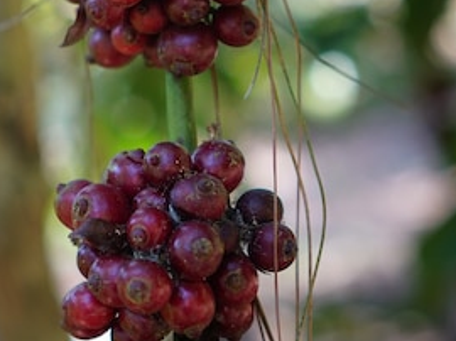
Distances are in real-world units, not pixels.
### What's the distance between point x=176, y=9 and point x=230, y=303? Round it. Spell it out.
six centimetres

### What depth does the camera see the cluster of red coffee cherries at x=169, y=247 at? Round it. Spell it out.
twenty-nine centimetres

### Camera-to-point x=230, y=303 range? Round it. Spell it out.
twenty-nine centimetres

### Guess how far point x=125, y=252 is from the lens. Round it. Spell it out.
thirty centimetres

### How far apart, point to point, are the cluster of red coffee cherries at x=169, y=247 and point x=125, y=252? Round it. Spell it out.
one centimetre

### Where along the depth axis is point x=183, y=247, counting from the camera? Round it. Spell it out.
twenty-eight centimetres

### Let me know the depth of point x=176, y=9. Round it. Spell it out.
thirty centimetres

